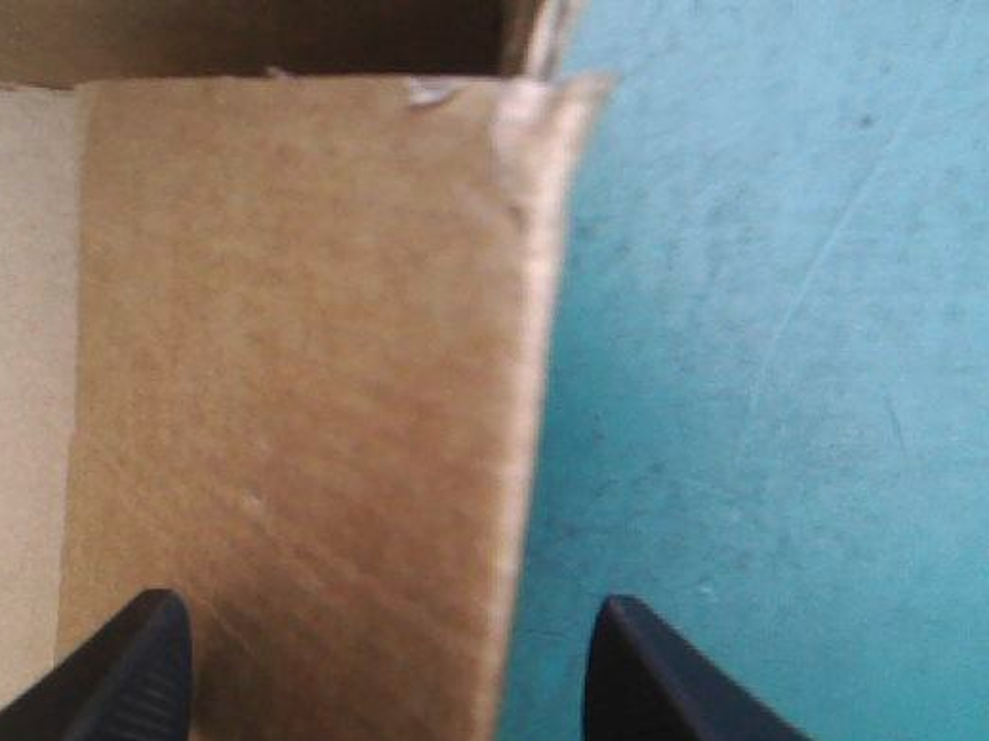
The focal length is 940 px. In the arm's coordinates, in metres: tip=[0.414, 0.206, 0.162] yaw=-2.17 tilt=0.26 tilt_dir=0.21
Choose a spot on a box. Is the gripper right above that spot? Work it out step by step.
Box: pixel (178, 313)
Going straight down, the gripper lands at: (387, 660)
Gap right in the picture ≈ -0.032 m
Gap up in the picture ≈ 0.043 m
Picture right, in the arm's axes = (cos(yaw), sin(yaw)) = (cos(-2.17), sin(-2.17)) = (-0.564, -0.826)
Picture up, in the arm's axes = (-sin(yaw), cos(yaw)) = (0.826, -0.564)
Move = gap right · picture right + gap up · picture up = -0.032 · (-0.564, -0.826) + 0.043 · (0.826, -0.564) = (0.054, 0.002) m
New position = tip + move = (0.414, 0.206) + (0.054, 0.002) = (0.468, 0.208) m
Length of the move = √(0.054² + 0.002²) = 0.054 m
Lined up (within 0.02 m)? 0.054 ≥ 0.02, so no
